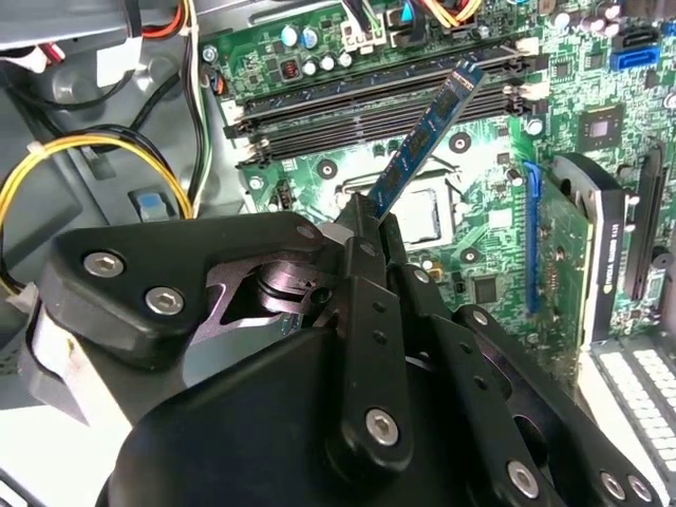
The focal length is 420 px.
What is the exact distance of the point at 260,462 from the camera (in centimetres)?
5.9

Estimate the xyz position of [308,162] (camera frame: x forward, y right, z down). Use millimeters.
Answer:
(242, -16, -51)

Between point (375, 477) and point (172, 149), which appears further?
point (172, 149)

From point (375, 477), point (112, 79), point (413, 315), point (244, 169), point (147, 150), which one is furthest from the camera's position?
point (244, 169)

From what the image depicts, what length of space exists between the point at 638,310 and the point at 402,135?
0.204 m

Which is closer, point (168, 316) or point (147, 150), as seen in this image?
point (168, 316)

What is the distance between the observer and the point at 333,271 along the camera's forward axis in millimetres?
119

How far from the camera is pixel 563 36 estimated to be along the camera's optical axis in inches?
7.75

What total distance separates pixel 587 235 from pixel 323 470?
0.160 metres

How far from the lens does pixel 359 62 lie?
20.9 cm

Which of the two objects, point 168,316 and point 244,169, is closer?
point 168,316

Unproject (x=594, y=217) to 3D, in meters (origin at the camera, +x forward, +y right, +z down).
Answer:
(0.175, 0.108, -0.014)

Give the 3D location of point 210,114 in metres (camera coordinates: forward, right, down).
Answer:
(0.236, -0.071, -0.077)

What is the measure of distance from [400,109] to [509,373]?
0.153m

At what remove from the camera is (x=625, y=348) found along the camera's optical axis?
0.943 feet

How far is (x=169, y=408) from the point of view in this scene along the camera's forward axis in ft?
0.198

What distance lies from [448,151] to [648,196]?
0.365 ft

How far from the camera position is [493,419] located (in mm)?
77

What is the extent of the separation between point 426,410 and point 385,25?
17.9cm

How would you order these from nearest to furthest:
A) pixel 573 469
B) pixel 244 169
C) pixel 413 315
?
pixel 573 469, pixel 413 315, pixel 244 169

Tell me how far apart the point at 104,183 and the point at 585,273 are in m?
0.279

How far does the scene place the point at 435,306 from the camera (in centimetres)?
11.6

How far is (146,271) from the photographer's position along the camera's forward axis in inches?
3.02
